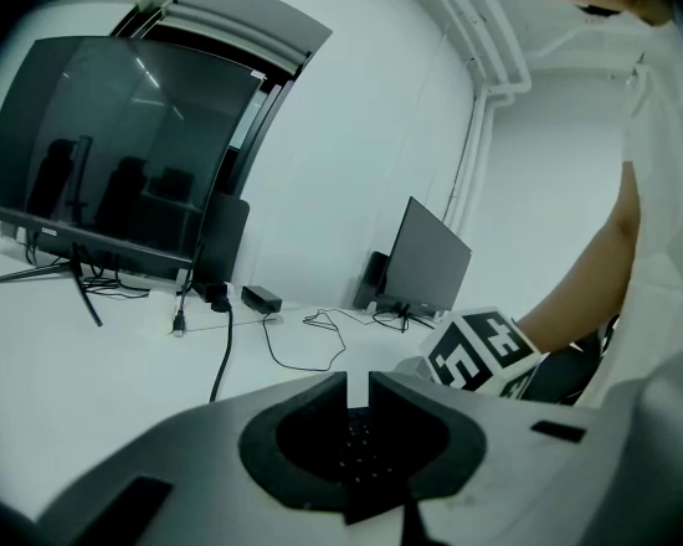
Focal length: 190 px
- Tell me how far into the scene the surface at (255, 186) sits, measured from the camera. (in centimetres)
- Estimated at 51.5 cm.
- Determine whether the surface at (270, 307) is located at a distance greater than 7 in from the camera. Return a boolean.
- True
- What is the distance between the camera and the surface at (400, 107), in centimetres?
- It's 70.8 cm away.
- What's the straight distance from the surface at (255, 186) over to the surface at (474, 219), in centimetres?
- They're about 143.3 cm apart.
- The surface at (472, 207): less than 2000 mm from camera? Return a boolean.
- True
